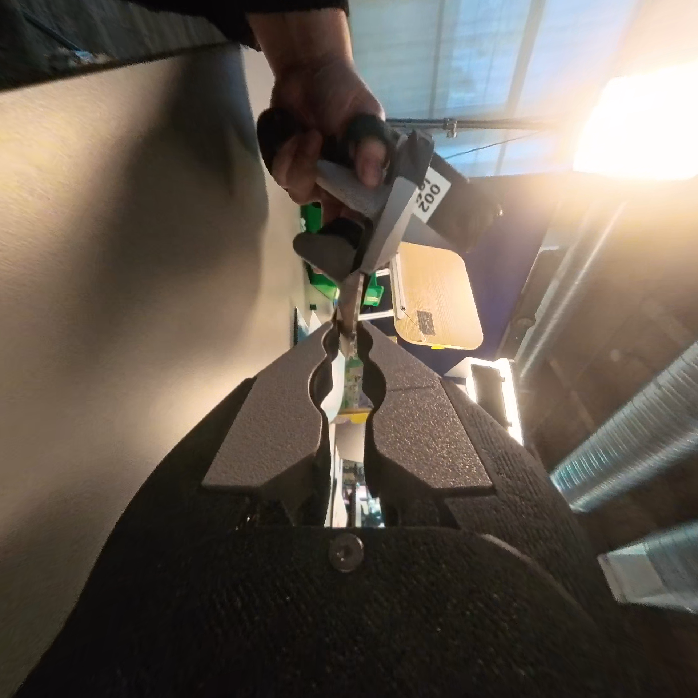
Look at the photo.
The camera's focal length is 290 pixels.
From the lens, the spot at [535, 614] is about 0.04 m away.
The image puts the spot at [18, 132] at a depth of 0.07 m.
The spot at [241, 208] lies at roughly 0.19 m from the camera.
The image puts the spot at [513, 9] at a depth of 2.03 m.
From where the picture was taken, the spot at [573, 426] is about 3.36 m away.
